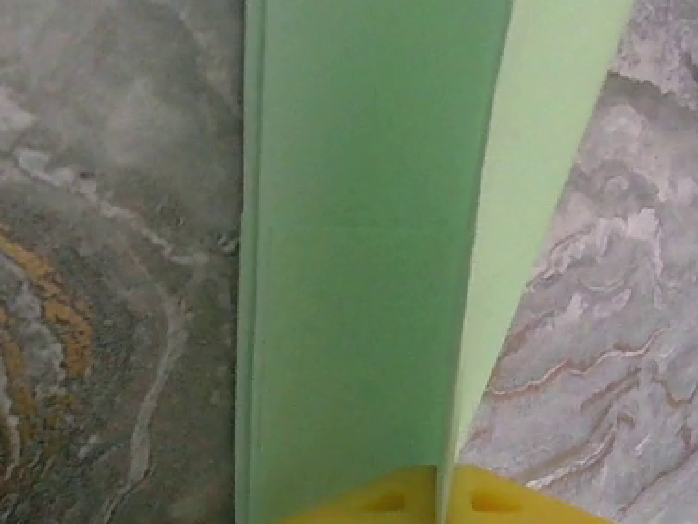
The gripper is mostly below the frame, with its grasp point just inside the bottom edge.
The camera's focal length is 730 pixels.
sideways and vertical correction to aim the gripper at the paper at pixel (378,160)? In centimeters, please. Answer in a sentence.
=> To face the paper at pixel (378,160) head-on, the hand should translate 0.7 cm to the left and 4.0 cm up.
